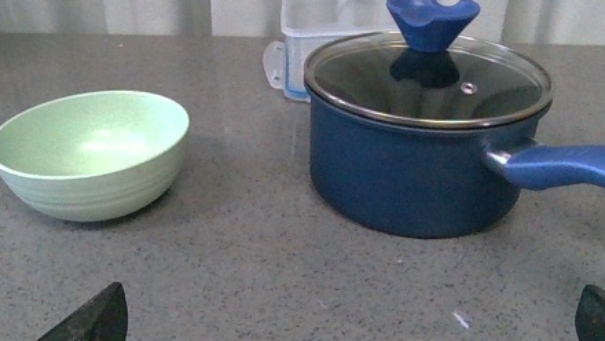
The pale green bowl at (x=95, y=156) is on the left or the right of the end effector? left
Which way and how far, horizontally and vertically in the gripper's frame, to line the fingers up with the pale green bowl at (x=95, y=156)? left 167 mm; down 133 mm
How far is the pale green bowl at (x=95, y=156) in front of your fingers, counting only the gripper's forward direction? 305 mm
